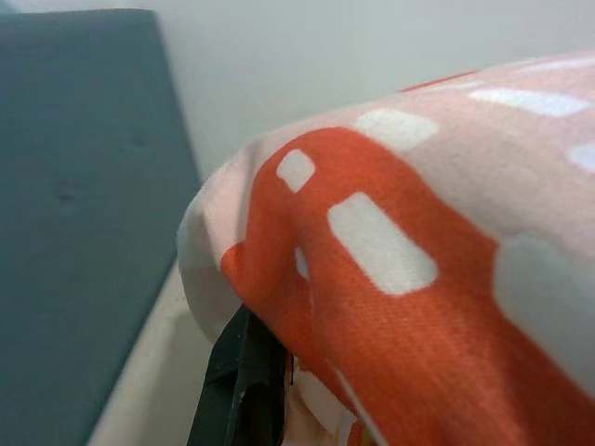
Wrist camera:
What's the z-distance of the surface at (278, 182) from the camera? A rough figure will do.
The estimated depth of the surface at (278, 182) from the camera is 7 cm.
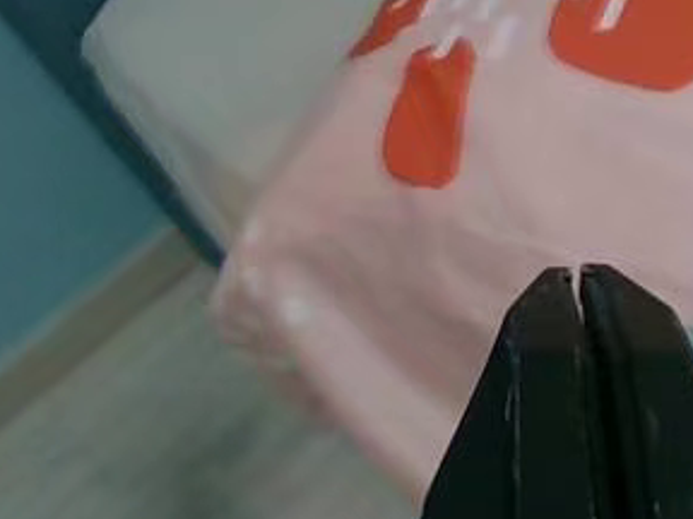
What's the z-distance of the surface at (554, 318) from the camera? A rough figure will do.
The estimated depth of the surface at (554, 318) from the camera is 9 cm.
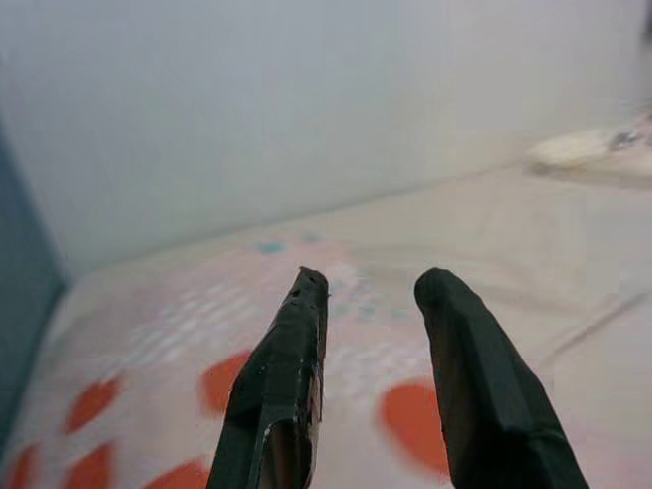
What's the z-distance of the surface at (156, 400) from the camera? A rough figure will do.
The estimated depth of the surface at (156, 400) from the camera is 26 cm.
